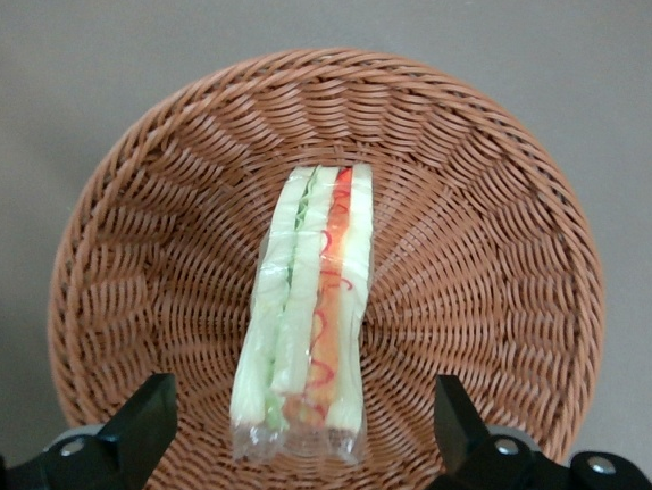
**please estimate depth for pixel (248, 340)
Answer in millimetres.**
Pixel (248, 340) appears at a camera distance of 175 millimetres.

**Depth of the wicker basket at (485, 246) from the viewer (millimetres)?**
Relative to the camera, the wicker basket at (485, 246) sits at a depth of 268 millimetres.

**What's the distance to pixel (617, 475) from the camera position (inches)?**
From the lens, pixel (617, 475) is about 3.5 inches away.

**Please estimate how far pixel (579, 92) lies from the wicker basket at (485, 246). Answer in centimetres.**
Going straight from pixel (579, 92) to the wicker basket at (485, 246) covers 11.3 centimetres.

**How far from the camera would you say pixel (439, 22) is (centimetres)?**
In camera coordinates, pixel (439, 22) has a depth of 26.2 centimetres.

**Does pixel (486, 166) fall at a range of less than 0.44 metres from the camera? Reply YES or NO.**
YES

